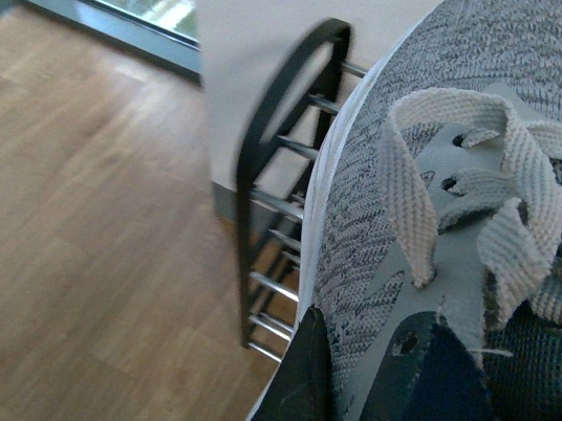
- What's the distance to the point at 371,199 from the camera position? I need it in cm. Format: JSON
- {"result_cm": 10.1}
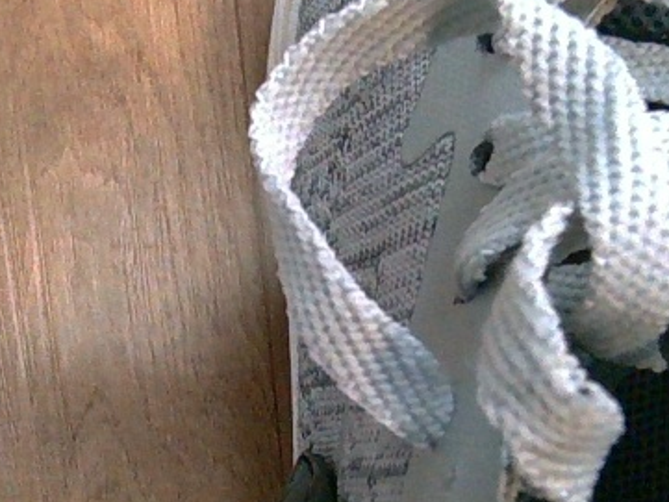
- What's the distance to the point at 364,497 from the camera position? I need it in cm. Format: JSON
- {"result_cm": 8.1}
